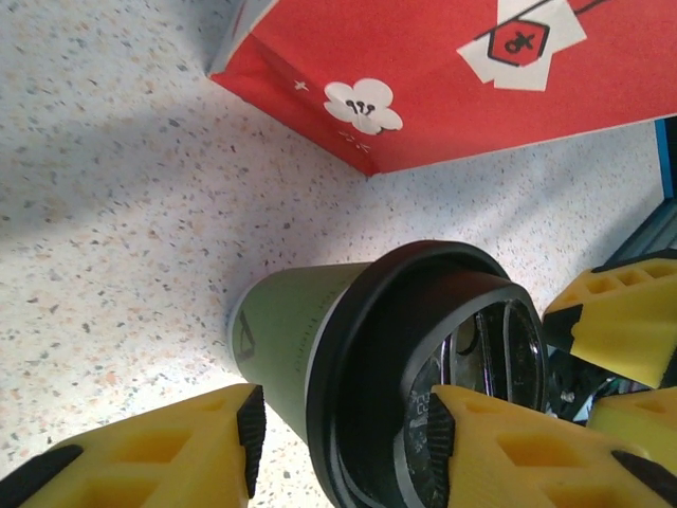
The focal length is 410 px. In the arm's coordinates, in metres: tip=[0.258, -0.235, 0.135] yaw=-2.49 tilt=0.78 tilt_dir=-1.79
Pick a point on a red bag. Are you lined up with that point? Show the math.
Red bag: pixel (396, 85)
Going straight down, the gripper lands at: (313, 389)
Error right in the image ≈ 0.054 m
Error up in the image ≈ 0.099 m
Image right, in the arm's axes = (cos(yaw), sin(yaw)) = (cos(-2.49), sin(-2.49)) = (-0.795, -0.606)
Image up, in the arm's axes = (-sin(yaw), cos(yaw)) = (0.606, -0.795)
Move = error right × image right + error up × image up = 0.054 × (-0.795, -0.606) + 0.099 × (0.606, -0.795) = (0.017, -0.111) m
Target = tip + move = (0.258, -0.235) + (0.017, -0.111) = (0.275, -0.346) m
Distance to move = √(0.017² + (-0.111)²) = 0.112 m
Lined up (within 0.02 m)? 0.112 ≥ 0.02, so no
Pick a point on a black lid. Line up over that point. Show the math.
Black lid: pixel (394, 318)
Going straight down, the gripper lands at: (313, 389)
Error right in the image ≈ 0.021 m
Error up in the image ≈ 0.017 m
Image right, in the arm's axes = (cos(yaw), sin(yaw)) = (cos(-2.49), sin(-2.49)) = (-0.795, -0.606)
Image up, in the arm's axes = (-sin(yaw), cos(yaw)) = (0.606, -0.795)
Move = error right × image right + error up × image up = 0.021 × (-0.795, -0.606) + 0.017 × (0.606, -0.795) = (-0.006, -0.026) m
Target = tip + move = (0.258, -0.235) + (-0.006, -0.026) = (0.252, -0.261) m
Distance to move = √((-0.006)² + (-0.026)²) = 0.027 m
Already lined up (within 0.02 m)? 0.027 ≥ 0.02, so no
